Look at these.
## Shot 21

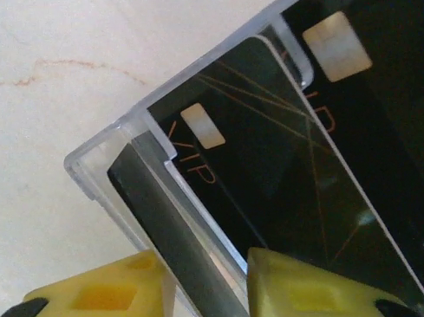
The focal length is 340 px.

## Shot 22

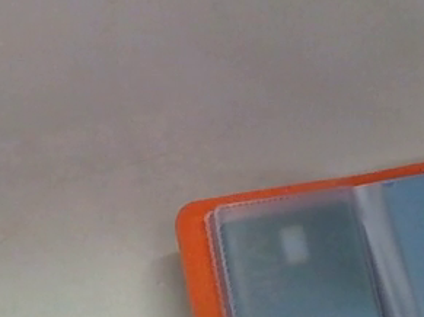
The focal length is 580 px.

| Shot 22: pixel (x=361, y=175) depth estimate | 22 cm |
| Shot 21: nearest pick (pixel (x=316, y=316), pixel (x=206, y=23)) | pixel (x=316, y=316) |
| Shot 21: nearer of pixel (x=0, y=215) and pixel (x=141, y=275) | pixel (x=141, y=275) |
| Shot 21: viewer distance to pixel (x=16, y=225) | 12 cm |
